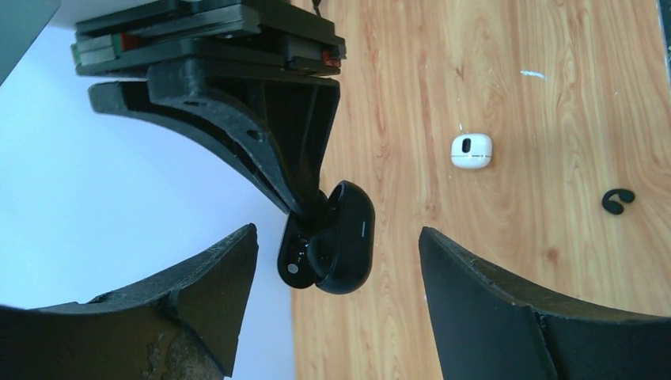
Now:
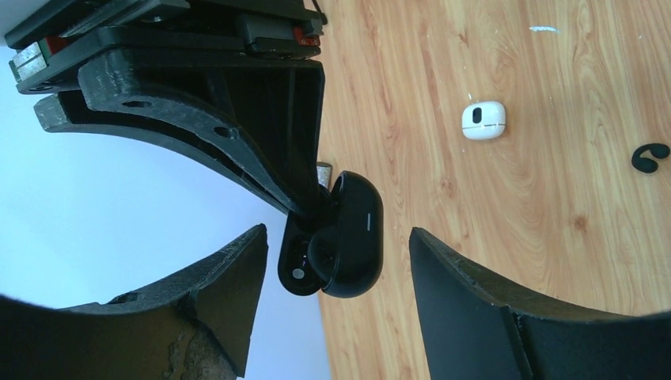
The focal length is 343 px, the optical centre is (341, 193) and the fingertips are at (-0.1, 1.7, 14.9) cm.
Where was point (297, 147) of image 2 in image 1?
[307, 155]
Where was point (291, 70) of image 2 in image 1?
[315, 87]
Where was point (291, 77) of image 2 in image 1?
[314, 93]
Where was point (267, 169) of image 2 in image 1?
[282, 171]
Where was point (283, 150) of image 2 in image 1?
[295, 156]
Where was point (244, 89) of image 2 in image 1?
[275, 100]
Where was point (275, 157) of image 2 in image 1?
[288, 162]
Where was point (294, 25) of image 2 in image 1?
[323, 48]
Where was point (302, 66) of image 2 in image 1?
[324, 84]
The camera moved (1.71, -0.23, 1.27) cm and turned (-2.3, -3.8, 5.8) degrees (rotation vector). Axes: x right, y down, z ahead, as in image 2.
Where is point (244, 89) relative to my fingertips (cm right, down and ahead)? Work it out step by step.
Same point in image 1: (275, 100)
Lens distortion: small
With the camera's turn undone = (275, 100) rotated by (2.3, 3.8, -5.8) degrees = (288, 92)
Shift in x = 288 − 244 = 44 px
Pixels from centre = 288 − 341 = -53 px
Depth = (focal length × move right − pixels from centre × move ahead) ÷ shift = (343 × 1.71 − (-53) × 1.27) ÷ 44 = (586.53 − (-67.31)) ÷ 44 = 653.84 ÷ 44 = 14.9 cm
Right of the camera = (x − centre x) × depth ÷ focal length = (244 − 341) × 14.9 ÷ 343 = -4.2 cm
Down from the camera = (y − centre y) × depth ÷ focal length = (89 − 193) × 14.9 ÷ 343 = -4.5 cm
From the fingertips = (right, down, depth) − fingertips = (-4.2, -4.5, 14.9) − (-0.1, 1.7, 14.9) = (-4.1, -6.2, 0.0) cm
Is that point where the fingertips would close? no
